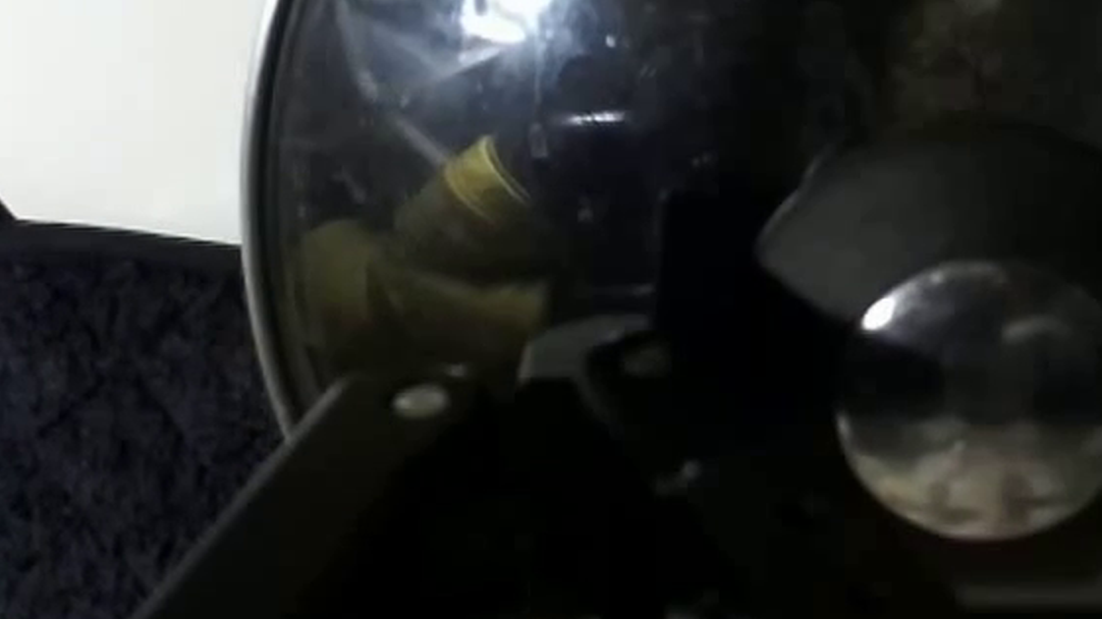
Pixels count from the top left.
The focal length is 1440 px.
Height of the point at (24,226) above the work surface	0.0 cm
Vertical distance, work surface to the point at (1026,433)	17.8 cm
